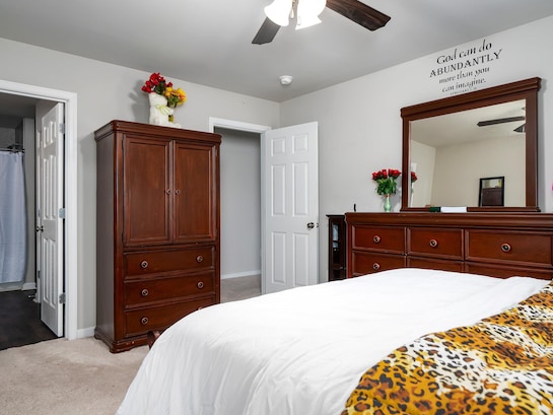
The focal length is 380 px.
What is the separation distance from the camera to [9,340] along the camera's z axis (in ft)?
10.5

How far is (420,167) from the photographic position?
3427 millimetres

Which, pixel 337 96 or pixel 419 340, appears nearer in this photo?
pixel 419 340

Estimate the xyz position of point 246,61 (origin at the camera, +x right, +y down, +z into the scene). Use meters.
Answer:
(-0.28, -1.35, 3.47)

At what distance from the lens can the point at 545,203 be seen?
2.76 m

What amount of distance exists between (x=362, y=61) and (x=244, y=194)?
3.21 meters

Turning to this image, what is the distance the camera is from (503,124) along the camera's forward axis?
2936 mm

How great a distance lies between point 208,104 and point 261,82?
636mm

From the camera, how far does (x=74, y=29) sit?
2810 mm

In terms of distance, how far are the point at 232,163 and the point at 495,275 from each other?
4.31 meters

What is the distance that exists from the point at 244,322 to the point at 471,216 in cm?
208

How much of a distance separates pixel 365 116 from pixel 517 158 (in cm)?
150

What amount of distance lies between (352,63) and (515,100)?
55.1 inches

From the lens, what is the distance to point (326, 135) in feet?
14.2

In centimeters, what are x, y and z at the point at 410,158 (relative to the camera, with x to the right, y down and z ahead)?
(124, -45, 351)

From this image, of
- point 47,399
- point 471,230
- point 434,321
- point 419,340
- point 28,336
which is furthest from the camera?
point 28,336

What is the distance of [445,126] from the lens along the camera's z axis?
10.8ft

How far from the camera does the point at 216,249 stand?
3.54m

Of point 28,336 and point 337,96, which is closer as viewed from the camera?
point 28,336

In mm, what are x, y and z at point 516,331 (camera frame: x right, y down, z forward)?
(579, 298, 915)

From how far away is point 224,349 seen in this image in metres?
1.00

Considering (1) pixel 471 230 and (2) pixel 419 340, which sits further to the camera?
(1) pixel 471 230

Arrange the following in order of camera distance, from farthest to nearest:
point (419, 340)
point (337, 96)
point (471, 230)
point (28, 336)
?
point (337, 96) > point (28, 336) > point (471, 230) > point (419, 340)
